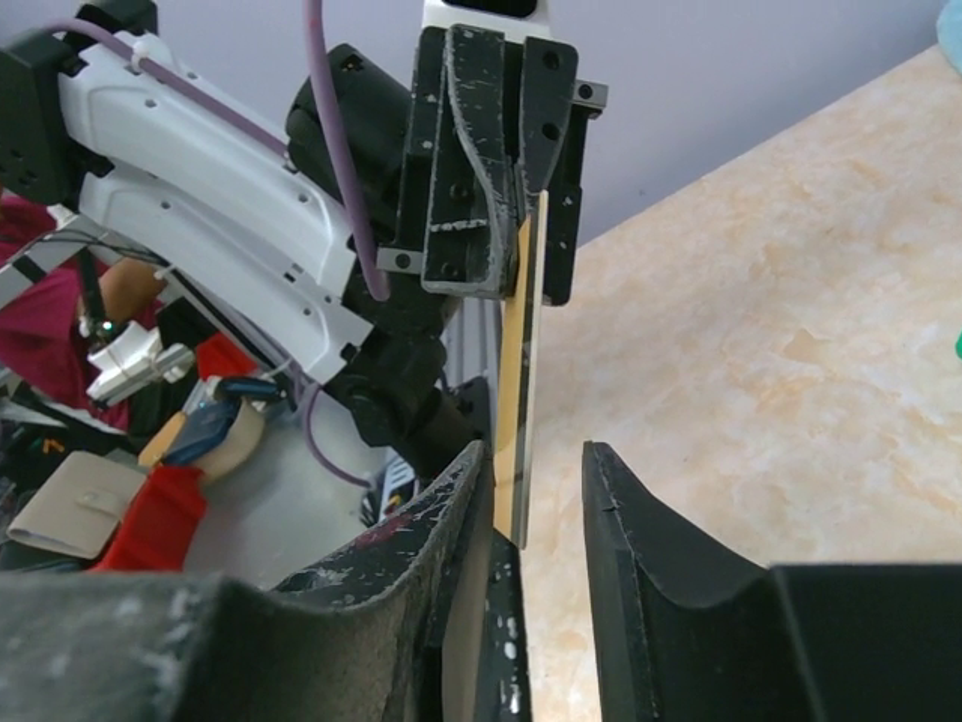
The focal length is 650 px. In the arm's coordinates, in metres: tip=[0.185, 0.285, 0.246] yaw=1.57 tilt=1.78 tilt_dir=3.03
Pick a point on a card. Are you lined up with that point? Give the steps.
Card: pixel (519, 378)
Spot straight below the gripper: below the picture
Error right in the picture ≈ -0.005 m
Error up in the picture ≈ 0.029 m
Picture right, in the arm's axes = (cos(yaw), sin(yaw)) = (cos(1.57), sin(1.57)) = (0.001, 1.000)
Picture up, in the arm's axes = (-sin(yaw), cos(yaw)) = (-1.000, 0.001)
Move = error right × picture right + error up × picture up = -0.005 × (0.001, 1.000) + 0.029 × (-1.000, 0.001) = (-0.029, -0.005) m
New position = tip + move = (0.185, 0.285) + (-0.029, -0.005) = (0.156, 0.280) m
Distance to move = √((-0.029)² + (-0.005)²) = 0.029 m
Lined up (within 0.02 m)? 0.029 ≥ 0.02, so no
